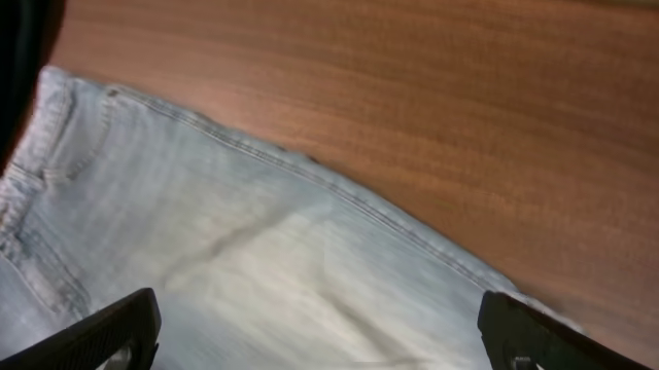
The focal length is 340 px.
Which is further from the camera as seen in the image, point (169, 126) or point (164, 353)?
point (169, 126)

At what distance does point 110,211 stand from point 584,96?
1.404 feet

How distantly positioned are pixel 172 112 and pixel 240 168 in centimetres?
9.5

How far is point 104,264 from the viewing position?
32.0 cm

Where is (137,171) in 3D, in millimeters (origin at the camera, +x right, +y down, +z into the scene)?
(-186, -13, 326)

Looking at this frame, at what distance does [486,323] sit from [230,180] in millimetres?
253

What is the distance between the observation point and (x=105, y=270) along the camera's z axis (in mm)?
318

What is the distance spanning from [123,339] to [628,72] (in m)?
0.349

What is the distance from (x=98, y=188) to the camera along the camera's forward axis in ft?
1.093

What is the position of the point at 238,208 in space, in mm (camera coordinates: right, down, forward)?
(-79, 22, 300)

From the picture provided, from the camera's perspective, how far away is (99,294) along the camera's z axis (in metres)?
0.316

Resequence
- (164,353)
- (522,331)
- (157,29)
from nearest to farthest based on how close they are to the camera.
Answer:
1. (522,331)
2. (164,353)
3. (157,29)

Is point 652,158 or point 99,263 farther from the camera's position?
point 99,263

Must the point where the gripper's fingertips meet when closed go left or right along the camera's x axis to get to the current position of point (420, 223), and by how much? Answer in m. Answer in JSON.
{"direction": "right", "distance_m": 0.075}

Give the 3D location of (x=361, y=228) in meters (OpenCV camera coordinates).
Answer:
(0.029, 0.037, 0.275)

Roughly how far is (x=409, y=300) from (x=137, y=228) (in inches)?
10.11

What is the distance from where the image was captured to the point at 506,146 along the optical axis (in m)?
0.262

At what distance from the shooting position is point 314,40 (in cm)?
30.6

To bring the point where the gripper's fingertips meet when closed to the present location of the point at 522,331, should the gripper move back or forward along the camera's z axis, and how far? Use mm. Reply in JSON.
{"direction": "back", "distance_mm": 18}

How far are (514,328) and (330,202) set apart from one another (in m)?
0.209

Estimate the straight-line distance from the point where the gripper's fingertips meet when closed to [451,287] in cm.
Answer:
19.3

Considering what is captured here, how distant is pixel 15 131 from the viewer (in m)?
0.364

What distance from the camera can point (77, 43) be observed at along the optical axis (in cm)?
36.4

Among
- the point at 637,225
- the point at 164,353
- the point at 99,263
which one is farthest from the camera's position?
the point at 99,263

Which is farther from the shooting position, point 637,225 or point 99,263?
point 99,263

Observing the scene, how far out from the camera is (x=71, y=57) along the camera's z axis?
36.3 cm

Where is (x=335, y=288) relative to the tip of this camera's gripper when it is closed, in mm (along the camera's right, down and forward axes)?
(7, 51, 178)
